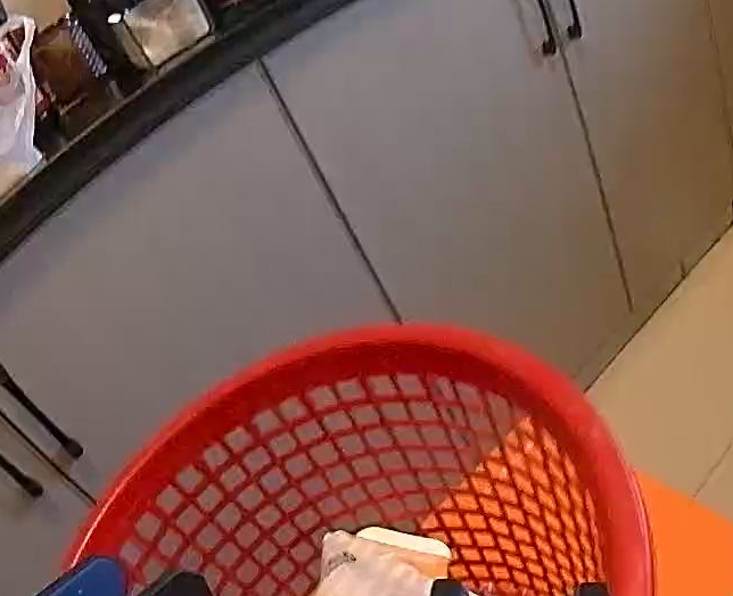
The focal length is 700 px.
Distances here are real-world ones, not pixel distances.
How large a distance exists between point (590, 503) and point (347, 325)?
62.8cm

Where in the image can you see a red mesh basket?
(354,347)

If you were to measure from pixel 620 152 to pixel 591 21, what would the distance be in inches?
8.64

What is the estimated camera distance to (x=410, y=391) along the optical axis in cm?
25.0

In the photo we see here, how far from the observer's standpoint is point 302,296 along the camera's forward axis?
0.740 m

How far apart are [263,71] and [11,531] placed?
0.498 metres

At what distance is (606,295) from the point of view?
3.517ft

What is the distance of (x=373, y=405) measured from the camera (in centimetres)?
25.2

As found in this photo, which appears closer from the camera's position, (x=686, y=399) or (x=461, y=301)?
(x=461, y=301)

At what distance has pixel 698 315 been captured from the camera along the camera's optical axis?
1.135 metres

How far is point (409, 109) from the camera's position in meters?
0.758

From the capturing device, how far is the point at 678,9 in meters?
0.991

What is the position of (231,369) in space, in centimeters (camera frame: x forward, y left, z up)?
(70.9, 14.0, -6.9)

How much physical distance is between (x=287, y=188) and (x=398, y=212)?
0.148m

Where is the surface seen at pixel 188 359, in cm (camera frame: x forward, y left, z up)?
(67.7, 17.8, -5.6)

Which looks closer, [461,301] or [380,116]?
[380,116]

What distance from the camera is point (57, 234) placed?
0.572 m

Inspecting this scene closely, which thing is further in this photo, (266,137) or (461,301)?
(461,301)
